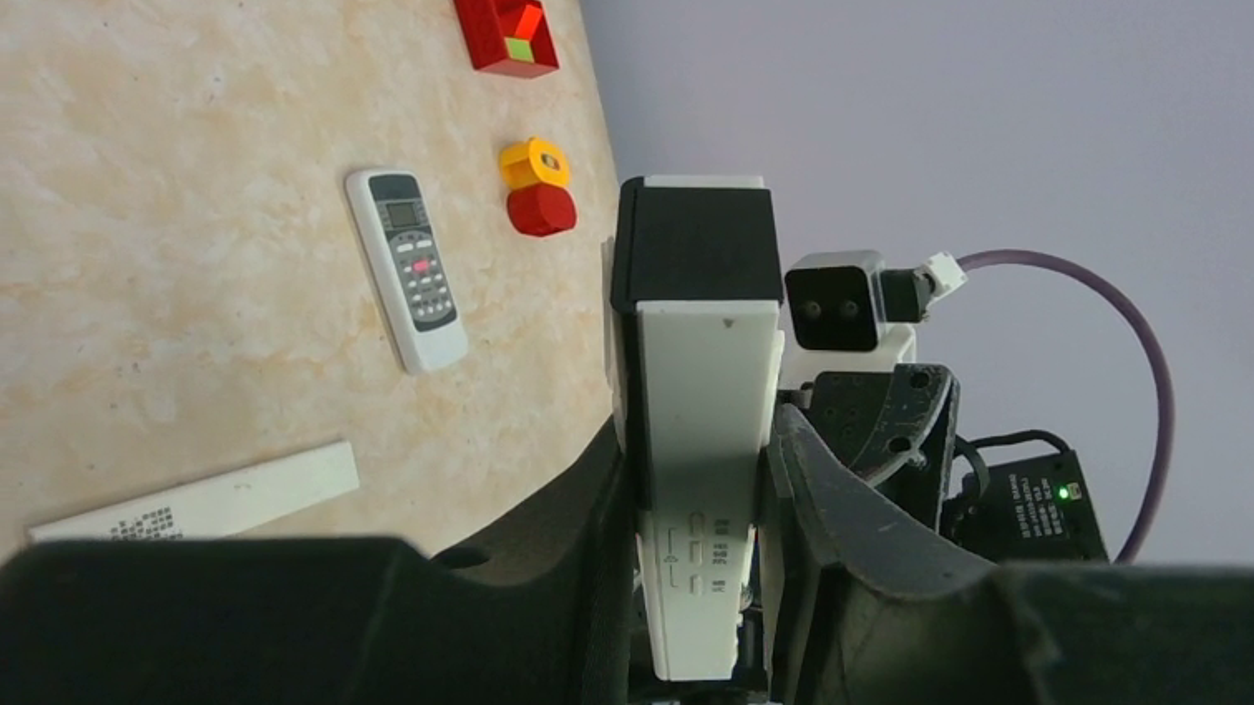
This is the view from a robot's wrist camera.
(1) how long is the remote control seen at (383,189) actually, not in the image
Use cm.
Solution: Approx. 13.2 centimeters
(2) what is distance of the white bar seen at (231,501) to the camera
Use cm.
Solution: Approx. 33.6 centimeters
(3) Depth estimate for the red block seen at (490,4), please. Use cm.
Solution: Approx. 58.8 centimeters
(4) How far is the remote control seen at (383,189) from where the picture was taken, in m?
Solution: Approx. 0.451 meters
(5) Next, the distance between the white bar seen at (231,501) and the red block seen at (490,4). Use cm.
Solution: Approx. 43.3 centimeters
